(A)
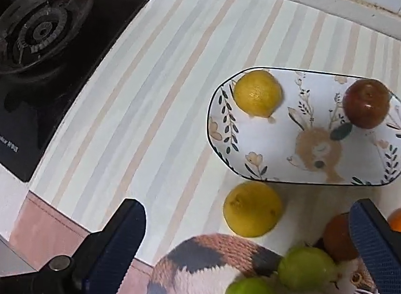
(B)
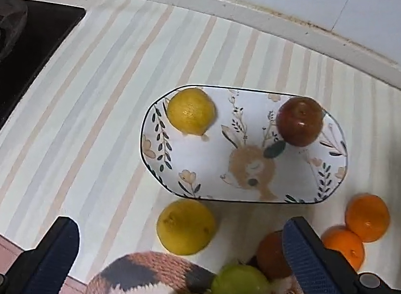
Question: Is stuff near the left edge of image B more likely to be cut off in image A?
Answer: No.

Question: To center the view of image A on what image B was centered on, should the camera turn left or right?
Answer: Right.

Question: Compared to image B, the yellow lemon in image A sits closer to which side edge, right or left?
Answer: Right.

